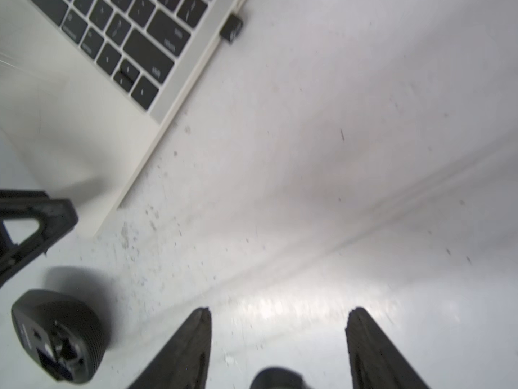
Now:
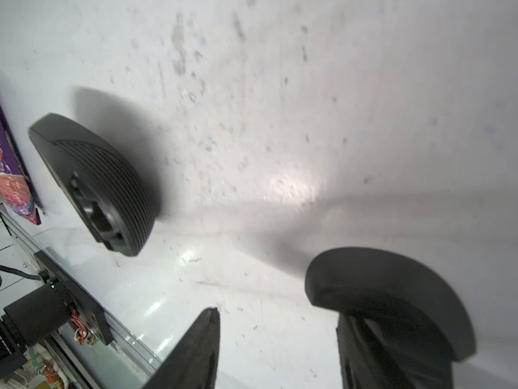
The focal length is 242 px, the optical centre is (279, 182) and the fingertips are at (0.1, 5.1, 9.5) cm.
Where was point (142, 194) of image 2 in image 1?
[98, 327]
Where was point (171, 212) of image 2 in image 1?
[119, 337]
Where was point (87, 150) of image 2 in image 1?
[62, 307]
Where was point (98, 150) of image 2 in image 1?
[69, 305]
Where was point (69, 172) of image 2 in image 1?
[50, 322]
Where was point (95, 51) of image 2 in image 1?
[71, 244]
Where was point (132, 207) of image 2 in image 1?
[93, 335]
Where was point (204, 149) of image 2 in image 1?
[140, 285]
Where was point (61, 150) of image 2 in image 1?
[43, 312]
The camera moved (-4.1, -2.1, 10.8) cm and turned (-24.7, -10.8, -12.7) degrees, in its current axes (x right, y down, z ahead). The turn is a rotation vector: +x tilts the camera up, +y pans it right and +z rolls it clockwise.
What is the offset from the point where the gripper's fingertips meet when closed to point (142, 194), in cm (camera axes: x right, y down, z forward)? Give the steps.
In image 1: (98, 327)
Lens distortion: small, but non-square pixels can throw off triangulation
Depth by eye ≈ 12.3 cm
Right of the camera = (x - centre x) · depth / focal length = (142 - 279) · 12.3 / 242 = -7.0 cm
Down from the camera = (y - centre y) · depth / focal length = (194 - 182) · 12.3 / 242 = 0.6 cm
Offset = (right, down, depth) - fingertips = (-7.0, 0.6, 12.3) - (0.1, 5.1, 9.5) = (-7.1, -4.5, 2.8) cm
Between the fingers? no
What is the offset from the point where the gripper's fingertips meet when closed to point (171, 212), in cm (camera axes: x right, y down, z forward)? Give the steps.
In image 1: (119, 337)
Lens distortion: small, but non-square pixels can throw off triangulation
Depth by eye ≈ 13.5 cm
Right of the camera = (x - centre x) · depth / focal length = (171 - 279) · 13.5 / 242 = -6.0 cm
Down from the camera = (y - centre y) · depth / focal length = (212 - 182) · 13.5 / 242 = 1.7 cm
Offset = (right, down, depth) - fingertips = (-6.0, 1.7, 13.5) - (0.1, 5.1, 9.5) = (-6.1, -3.4, 4.0) cm
Between the fingers? no
